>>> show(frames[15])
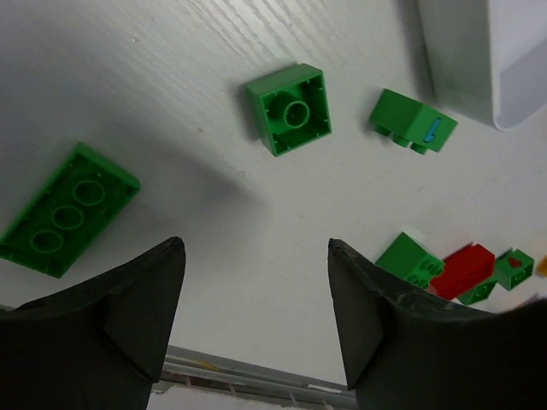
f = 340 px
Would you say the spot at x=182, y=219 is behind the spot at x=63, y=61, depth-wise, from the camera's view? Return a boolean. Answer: True
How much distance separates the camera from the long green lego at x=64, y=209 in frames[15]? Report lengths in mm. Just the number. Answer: 149
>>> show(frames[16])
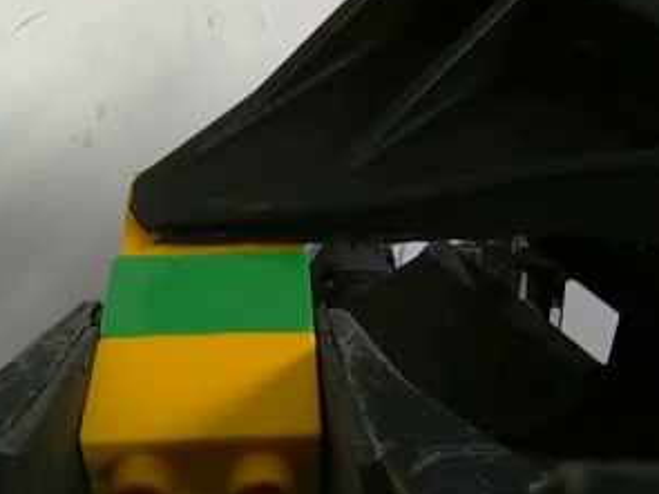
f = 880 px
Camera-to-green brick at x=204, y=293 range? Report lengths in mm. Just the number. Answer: 132
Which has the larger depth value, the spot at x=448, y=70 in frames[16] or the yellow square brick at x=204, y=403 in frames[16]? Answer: spot at x=448, y=70 in frames[16]
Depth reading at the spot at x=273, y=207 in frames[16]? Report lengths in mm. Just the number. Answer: 142
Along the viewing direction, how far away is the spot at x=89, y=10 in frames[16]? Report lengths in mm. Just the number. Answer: 363
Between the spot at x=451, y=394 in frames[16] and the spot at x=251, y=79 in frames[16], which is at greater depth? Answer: spot at x=251, y=79 in frames[16]
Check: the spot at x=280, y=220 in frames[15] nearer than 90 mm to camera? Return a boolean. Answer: False
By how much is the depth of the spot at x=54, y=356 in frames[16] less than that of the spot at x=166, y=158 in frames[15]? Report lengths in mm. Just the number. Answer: 52
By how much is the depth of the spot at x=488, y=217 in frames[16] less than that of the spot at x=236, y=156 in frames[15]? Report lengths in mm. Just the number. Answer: 41
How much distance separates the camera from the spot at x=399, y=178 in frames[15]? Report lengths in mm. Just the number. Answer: 235
